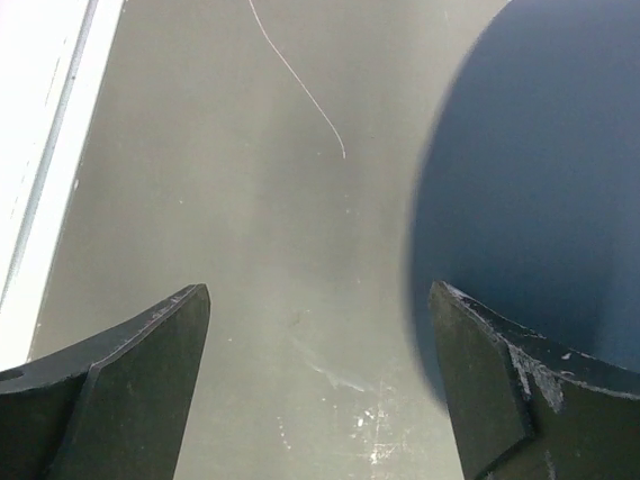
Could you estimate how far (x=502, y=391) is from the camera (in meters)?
0.09

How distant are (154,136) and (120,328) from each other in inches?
12.87

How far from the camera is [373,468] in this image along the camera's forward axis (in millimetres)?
391

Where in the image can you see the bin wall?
(556, 192)

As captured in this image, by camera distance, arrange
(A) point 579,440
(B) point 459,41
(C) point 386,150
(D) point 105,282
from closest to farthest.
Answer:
(A) point 579,440 < (D) point 105,282 < (C) point 386,150 < (B) point 459,41

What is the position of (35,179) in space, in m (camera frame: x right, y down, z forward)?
(-0.235, -0.050, 0.356)

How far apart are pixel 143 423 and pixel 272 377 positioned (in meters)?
0.30

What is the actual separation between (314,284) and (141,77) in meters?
0.25

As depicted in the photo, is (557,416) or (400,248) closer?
(557,416)

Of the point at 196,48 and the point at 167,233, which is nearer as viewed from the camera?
the point at 167,233

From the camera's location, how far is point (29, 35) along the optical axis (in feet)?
1.20

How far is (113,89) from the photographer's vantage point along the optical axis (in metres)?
0.39

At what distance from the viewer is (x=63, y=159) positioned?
1.197 feet

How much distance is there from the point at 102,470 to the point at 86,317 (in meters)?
0.31

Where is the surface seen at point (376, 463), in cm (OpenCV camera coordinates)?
(5.0, 20.0, 39.3)

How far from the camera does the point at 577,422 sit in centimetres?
6.4

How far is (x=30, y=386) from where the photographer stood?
64mm

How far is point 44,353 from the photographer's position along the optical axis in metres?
0.33
